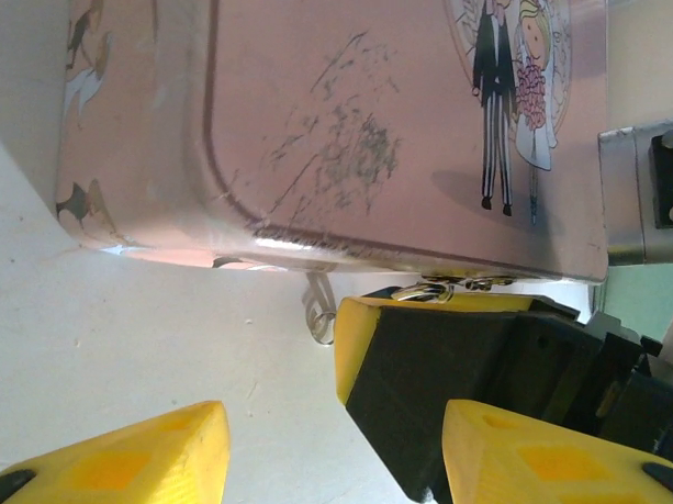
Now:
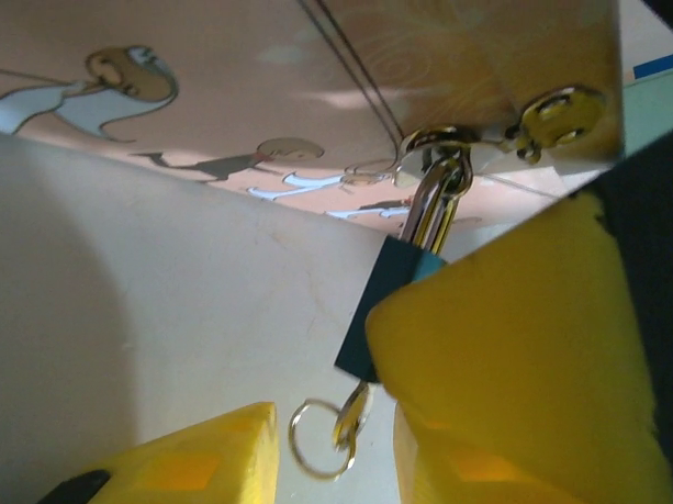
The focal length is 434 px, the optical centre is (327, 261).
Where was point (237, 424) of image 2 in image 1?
on the gripper
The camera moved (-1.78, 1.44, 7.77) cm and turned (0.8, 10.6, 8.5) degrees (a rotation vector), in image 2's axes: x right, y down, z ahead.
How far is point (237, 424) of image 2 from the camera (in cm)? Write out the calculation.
Same point in image 1: it moves with the camera, so can't triangulate
Depth ≈ 8.0 cm
